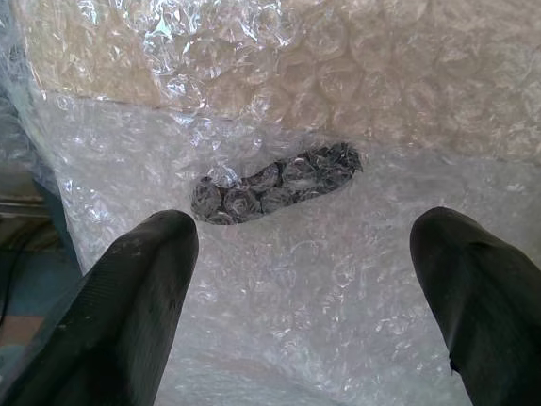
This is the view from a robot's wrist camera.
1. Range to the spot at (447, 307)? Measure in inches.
Somewhere near 3.1 inches.
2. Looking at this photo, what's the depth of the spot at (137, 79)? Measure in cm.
Close to 10.6 centimeters.
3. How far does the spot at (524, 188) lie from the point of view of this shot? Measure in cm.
It's about 11.2 centimeters away.
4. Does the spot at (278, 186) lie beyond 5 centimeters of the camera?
Yes
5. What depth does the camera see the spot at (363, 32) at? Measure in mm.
The depth is 92 millimeters.
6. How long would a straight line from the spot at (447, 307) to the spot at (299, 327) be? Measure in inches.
My estimate is 3.3 inches.
